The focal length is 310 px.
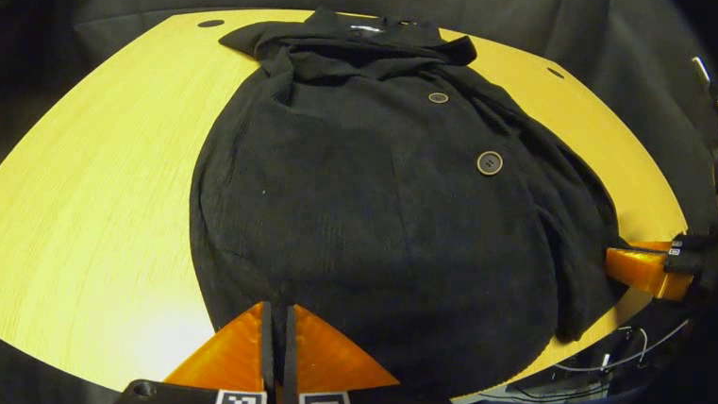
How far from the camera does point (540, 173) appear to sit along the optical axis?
23.1cm

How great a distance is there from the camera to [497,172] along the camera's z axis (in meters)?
0.220

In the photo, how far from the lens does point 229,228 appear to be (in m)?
0.152

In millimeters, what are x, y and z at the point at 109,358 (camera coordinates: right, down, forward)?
(-117, 96, 92)

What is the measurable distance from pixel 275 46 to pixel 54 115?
0.270 metres

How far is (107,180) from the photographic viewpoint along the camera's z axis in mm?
158

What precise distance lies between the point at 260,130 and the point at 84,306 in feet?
0.587

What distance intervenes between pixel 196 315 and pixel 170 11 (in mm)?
902

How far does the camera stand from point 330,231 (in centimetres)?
16.1

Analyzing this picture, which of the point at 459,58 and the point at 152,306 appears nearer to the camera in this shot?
the point at 152,306

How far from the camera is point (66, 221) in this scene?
12.7 centimetres

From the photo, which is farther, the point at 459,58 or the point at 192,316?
the point at 459,58

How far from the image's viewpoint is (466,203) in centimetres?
19.6

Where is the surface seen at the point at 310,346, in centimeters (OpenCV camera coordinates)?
(-1.4, 6.0, 9.6)

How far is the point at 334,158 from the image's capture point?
0.652 ft

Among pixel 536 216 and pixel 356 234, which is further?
pixel 536 216

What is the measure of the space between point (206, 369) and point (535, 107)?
479mm
